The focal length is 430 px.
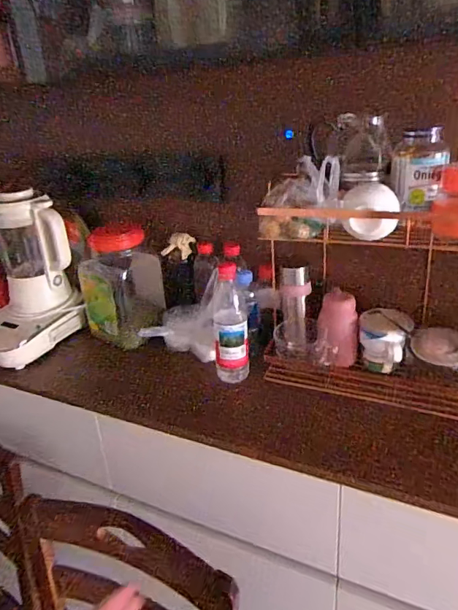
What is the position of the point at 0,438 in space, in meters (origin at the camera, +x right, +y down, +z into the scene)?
(-0.407, 0.237, 0.781)

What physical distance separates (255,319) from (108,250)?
356 millimetres

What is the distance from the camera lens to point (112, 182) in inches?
34.79

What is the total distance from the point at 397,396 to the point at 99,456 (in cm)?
59.1

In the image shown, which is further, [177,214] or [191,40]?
[177,214]

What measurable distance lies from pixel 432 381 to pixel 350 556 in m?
0.41

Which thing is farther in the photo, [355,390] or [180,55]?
[355,390]

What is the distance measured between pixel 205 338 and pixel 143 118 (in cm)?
46.2

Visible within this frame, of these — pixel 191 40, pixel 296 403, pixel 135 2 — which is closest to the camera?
pixel 135 2

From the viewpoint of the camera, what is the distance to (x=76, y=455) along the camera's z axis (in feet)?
2.89

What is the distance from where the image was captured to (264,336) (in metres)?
0.88

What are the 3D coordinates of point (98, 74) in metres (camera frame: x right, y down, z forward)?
(-0.234, -0.416, 0.742)

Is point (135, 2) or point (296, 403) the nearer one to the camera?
point (135, 2)

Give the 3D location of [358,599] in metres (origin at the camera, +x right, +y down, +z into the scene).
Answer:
(0.251, 0.573, 0.919)

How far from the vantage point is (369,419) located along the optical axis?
0.85m

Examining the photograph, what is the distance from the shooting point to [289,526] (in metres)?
0.97

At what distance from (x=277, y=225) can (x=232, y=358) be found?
27.4cm

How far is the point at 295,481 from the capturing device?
997mm

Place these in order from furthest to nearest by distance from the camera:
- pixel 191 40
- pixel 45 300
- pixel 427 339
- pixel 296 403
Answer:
pixel 45 300 → pixel 296 403 → pixel 427 339 → pixel 191 40

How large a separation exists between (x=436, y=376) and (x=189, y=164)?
24.11 inches

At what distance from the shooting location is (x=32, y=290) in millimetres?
999

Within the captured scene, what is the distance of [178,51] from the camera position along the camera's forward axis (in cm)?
73.0

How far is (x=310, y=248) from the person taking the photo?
2.741 ft
